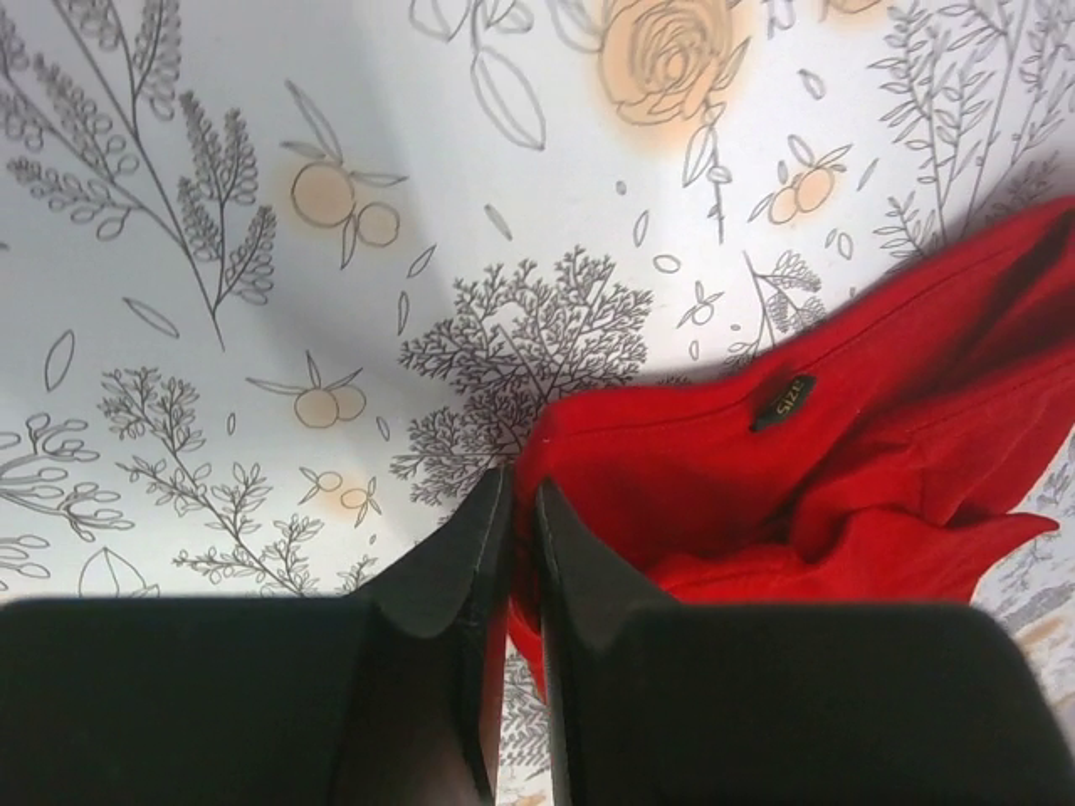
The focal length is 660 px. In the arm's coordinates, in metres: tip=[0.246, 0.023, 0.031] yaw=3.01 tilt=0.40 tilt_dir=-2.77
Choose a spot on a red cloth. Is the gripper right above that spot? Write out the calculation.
Red cloth: pixel (882, 491)
Where the gripper would land: (491, 433)
Offset right in the image: about 0.131 m
Offset up in the image: about -0.052 m
Image right, in the arm's axes = (cos(yaw), sin(yaw)) = (cos(3.01), sin(3.01)) = (-0.991, 0.131)
Image up, in the arm's axes = (-sin(yaw), cos(yaw)) = (-0.131, -0.991)
Move = offset right * image right + offset up * image up = 0.131 * (-0.991, 0.131) + (-0.052) * (-0.131, -0.991) = (-0.123, 0.069) m
Target = tip + move = (0.246, 0.023) + (-0.123, 0.069) = (0.123, 0.092) m
Distance to move = sqrt((-0.123)^2 + 0.069^2) = 0.141 m
Lined up (within 0.02 m)? 0.141 >= 0.02, so no
